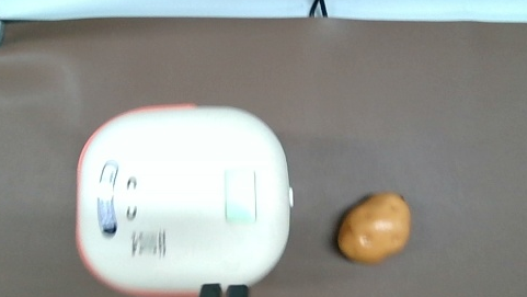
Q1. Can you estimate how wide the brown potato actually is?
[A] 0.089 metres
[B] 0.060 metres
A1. A

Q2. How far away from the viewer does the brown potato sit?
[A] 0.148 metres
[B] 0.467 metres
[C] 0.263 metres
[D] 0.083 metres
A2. B

